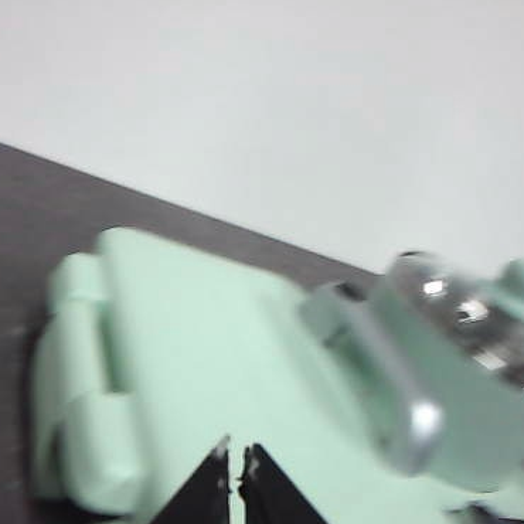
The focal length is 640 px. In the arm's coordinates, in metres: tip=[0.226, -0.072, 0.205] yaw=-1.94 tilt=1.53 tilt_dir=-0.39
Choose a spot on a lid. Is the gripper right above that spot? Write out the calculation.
Lid: at (489, 317)
Going straight down, the gripper lands: below the picture
Gap right in the picture ≈ 0.195 m
Gap up in the picture ≈ 0.296 m
Picture right, in the arm's axes = (cos(yaw), sin(yaw)) = (cos(-1.94), sin(-1.94)) = (-0.361, -0.933)
Picture up, in the arm's axes = (-sin(yaw), cos(yaw)) = (0.933, -0.361)
Move = gap right × picture right + gap up × picture up = 0.195 × (-0.361, -0.933) + 0.296 × (0.933, -0.361) = (0.206, -0.289) m
New position = tip + move = (0.226, -0.072) + (0.206, -0.289) = (0.432, -0.361) m
Length of the move = √(0.206² + (-0.289)²) = 0.355 m
Lined up (within 0.02 m)? 0.355 ≥ 0.02, so no
